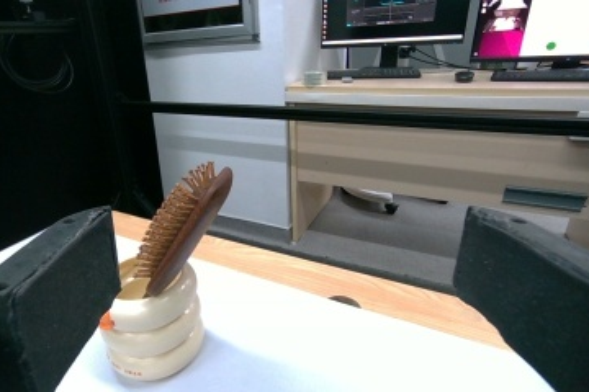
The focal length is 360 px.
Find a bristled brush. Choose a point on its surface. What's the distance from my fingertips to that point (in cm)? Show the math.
Where the fingertips would meet: pixel (280, 216), depth ≈ 11.2 cm
Bristled brush: pixel (187, 213), depth ≈ 28.2 cm
Ahead = object depth - fingertip depth = 28.2 - 11.2 = 17.0 cm
Right of the fingertips ≈ -6.1 cm
Down from the fingertips ≈ 0.7 cm
Total distance = sqrt(ahead^2 + right^2 + down^2) = sqrt(17.0^2 + (-6.1)^2 + 0.7^2) = 18.1 cm
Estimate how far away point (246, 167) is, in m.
1.663
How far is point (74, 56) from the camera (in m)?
1.472
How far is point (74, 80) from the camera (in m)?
1.502
